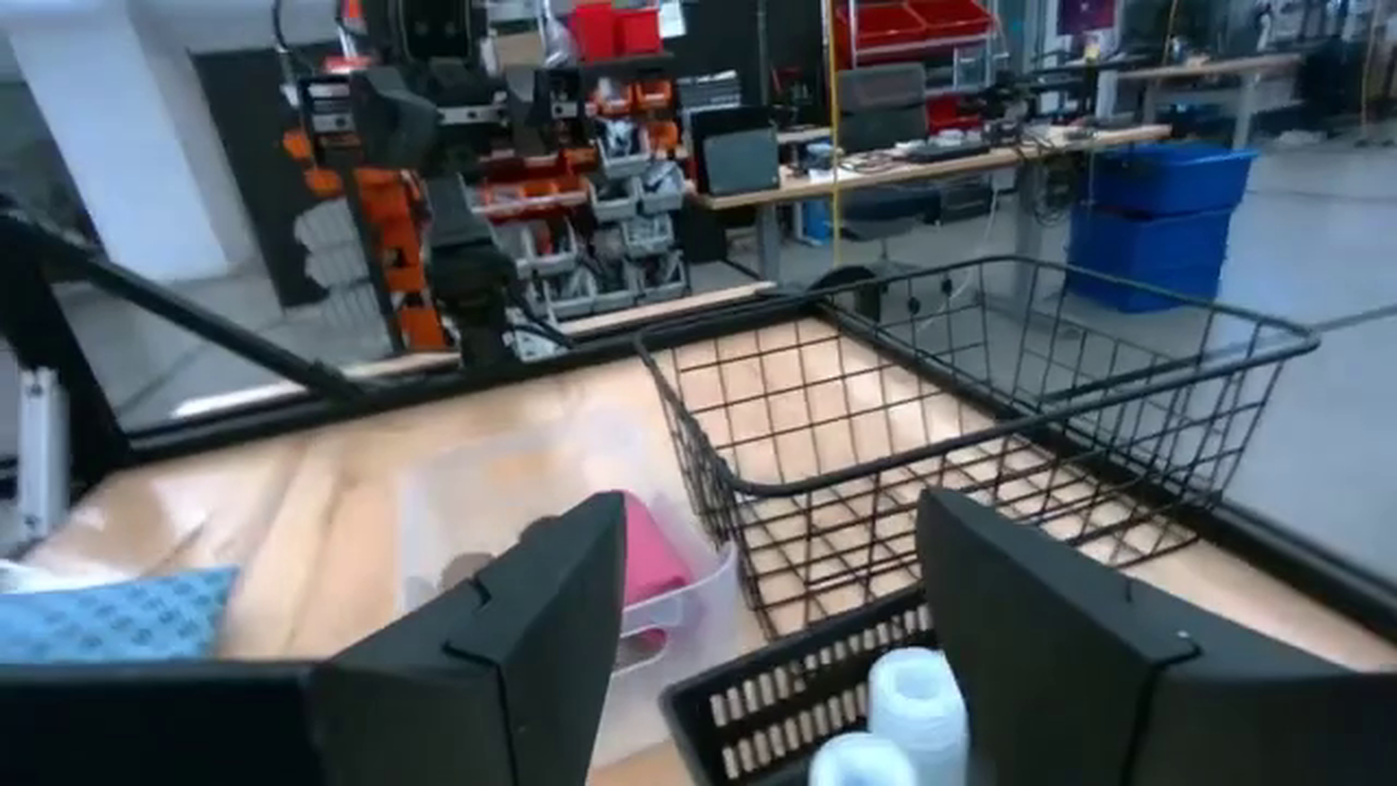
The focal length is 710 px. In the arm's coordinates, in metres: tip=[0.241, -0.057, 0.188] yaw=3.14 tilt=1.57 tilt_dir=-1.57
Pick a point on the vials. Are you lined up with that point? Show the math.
Vials: pixel (917, 695)
Where the gripper would land if lowered straight down: below the image
Offset right in the image: about 0.049 m
Offset up in the image: about 0.103 m
Image right, in the arm's axes = (cos(yaw), sin(yaw)) = (cos(3.14), sin(3.14)) = (-1.000, 0.002)
Image up, in the arm's axes = (-sin(yaw), cos(yaw)) = (-0.002, -1.000)
Move = offset right * image right + offset up * image up = 0.049 * (-1.000, 0.002) + 0.103 * (-0.002, -1.000) = (-0.049, -0.103) m
Target = tip + move = (0.241, -0.057) + (-0.049, -0.103) = (0.192, -0.160) m
Length of the move = sqrt((-0.049)^2 + (-0.103)^2) = 0.114 m
Lined up (within 0.02 m)? 0.114 >= 0.02, so no
